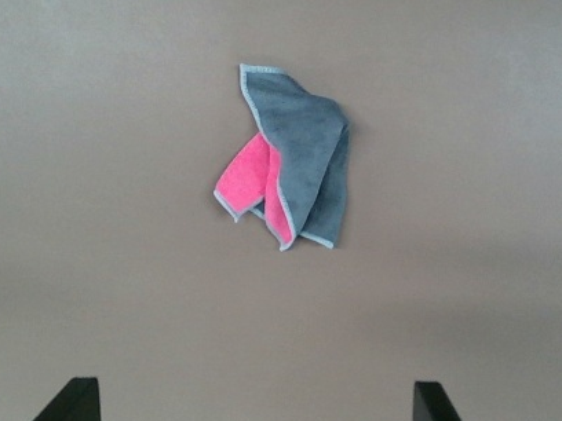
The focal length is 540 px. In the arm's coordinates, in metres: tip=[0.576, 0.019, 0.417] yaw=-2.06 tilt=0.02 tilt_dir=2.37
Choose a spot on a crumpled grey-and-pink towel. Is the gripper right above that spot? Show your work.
Crumpled grey-and-pink towel: at (291, 156)
Going straight down, the gripper lands at: (284, 207)
Gap right in the picture ≈ 0.008 m
Gap up in the picture ≈ 0.052 m
Picture right, in the arm's axes = (cos(yaw), sin(yaw)) = (cos(-2.06), sin(-2.06)) = (-0.470, -0.883)
Picture up, in the arm's axes = (-sin(yaw), cos(yaw)) = (0.883, -0.470)
Move = gap right * picture right + gap up * picture up = 0.008 * (-0.470, -0.883) + 0.052 * (0.883, -0.470) = (0.042, -0.032) m
Target = tip + move = (0.576, 0.019) + (0.042, -0.032) = (0.618, -0.013) m
Length of the move = sqrt(0.042^2 + (-0.032)^2) = 0.053 m
Lined up (within 0.02 m)? 0.053 >= 0.02, so no
